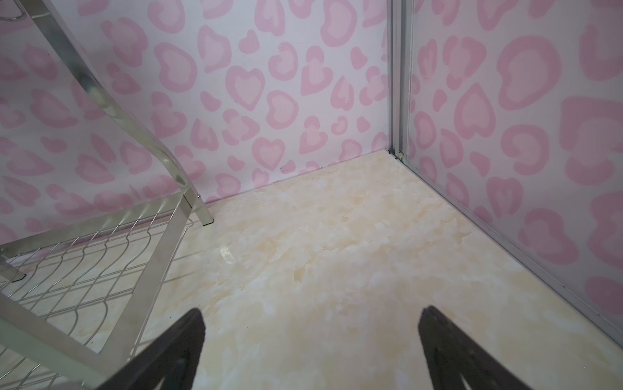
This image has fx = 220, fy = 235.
what is distance of pixel (492, 114) to the camera Answer: ~29.5 cm
what is distance of pixel (373, 77) to the camera Answer: ~45.1 cm
what is distance of pixel (483, 261) to the camera Answer: ~24.8 cm
what is distance of pixel (242, 280) to the camera Answer: ~30.3 cm
